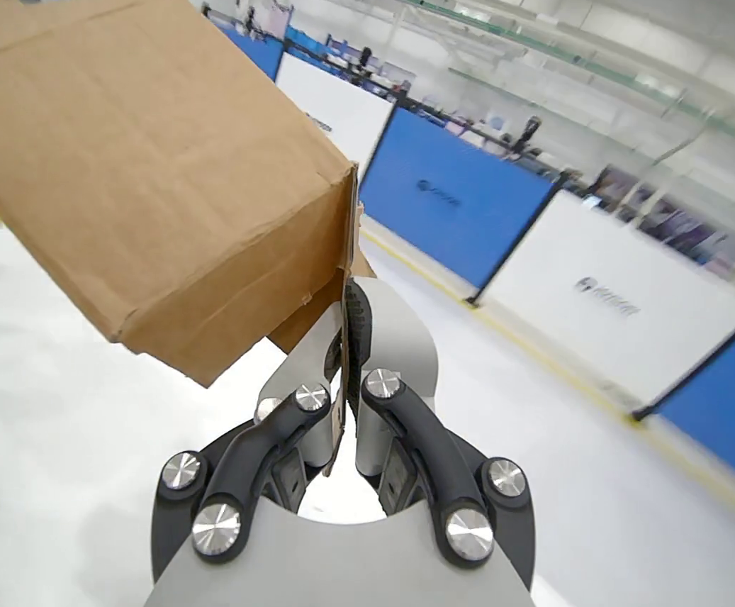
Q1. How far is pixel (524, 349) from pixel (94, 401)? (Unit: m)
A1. 2.62

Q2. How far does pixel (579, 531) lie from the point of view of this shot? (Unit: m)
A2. 1.36

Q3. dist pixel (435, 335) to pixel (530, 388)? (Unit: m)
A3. 0.68

